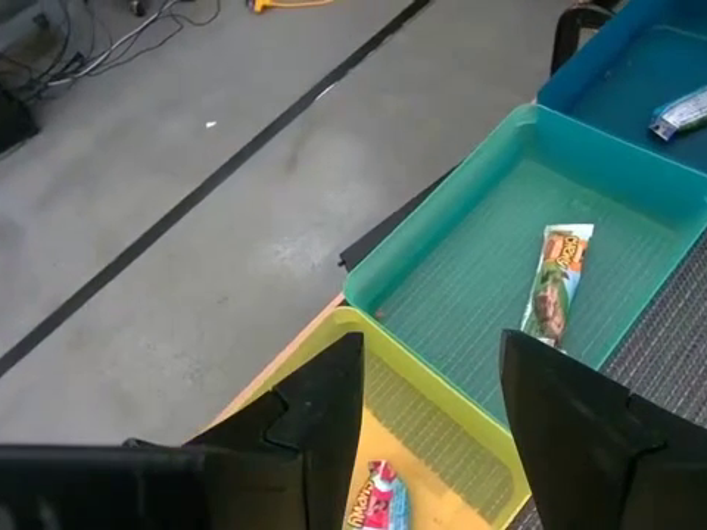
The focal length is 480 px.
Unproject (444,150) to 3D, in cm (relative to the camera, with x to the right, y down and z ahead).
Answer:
(30.8, -38.5, 160.3)

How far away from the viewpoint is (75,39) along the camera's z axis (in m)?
2.497

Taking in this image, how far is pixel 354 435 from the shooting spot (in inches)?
3.56

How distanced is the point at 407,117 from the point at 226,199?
0.720 m

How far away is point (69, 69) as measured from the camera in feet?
7.964

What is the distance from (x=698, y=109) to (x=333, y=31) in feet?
6.450

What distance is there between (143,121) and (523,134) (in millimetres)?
2038

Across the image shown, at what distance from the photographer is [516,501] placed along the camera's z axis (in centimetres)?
32.2

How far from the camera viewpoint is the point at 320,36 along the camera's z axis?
2144 mm

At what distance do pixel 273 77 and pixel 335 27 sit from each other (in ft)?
1.254

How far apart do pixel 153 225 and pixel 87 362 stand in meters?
0.520

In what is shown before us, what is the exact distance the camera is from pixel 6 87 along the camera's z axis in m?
2.244

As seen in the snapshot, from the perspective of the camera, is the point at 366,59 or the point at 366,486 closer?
the point at 366,486

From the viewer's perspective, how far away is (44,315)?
1.640 metres

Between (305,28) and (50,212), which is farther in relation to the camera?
(305,28)

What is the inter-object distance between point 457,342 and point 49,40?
2917 mm

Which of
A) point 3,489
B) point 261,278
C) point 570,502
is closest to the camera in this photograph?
point 3,489

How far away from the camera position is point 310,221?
5.191 ft

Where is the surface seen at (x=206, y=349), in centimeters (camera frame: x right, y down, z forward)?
(-42.7, 24.8, 140.9)

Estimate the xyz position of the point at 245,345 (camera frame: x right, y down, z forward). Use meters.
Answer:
(-0.310, 0.232, 1.387)

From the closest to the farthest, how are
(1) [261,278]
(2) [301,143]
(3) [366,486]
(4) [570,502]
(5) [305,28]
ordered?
1. (4) [570,502]
2. (3) [366,486]
3. (1) [261,278]
4. (2) [301,143]
5. (5) [305,28]

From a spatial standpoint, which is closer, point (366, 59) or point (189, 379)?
point (189, 379)

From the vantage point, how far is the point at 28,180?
6.820 feet
